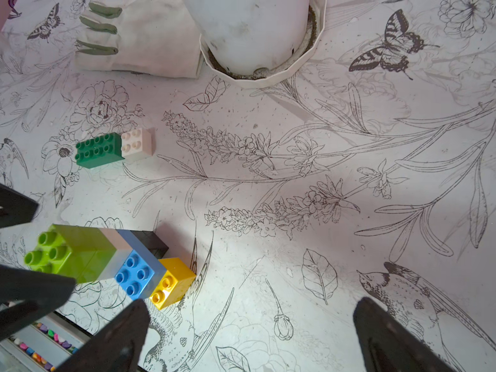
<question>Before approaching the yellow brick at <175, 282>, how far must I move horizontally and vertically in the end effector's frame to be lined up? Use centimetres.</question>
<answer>The in-plane displacement from the gripper axis to the yellow brick at <175, 282> amounts to 7.4 centimetres to the left and 8.4 centimetres down.</answer>
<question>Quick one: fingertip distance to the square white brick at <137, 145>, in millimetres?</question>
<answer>The square white brick at <137, 145> is 257 millimetres away.</answer>
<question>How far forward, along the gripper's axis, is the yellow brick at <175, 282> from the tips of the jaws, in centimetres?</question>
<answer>Around 8.8 centimetres to go.</answer>
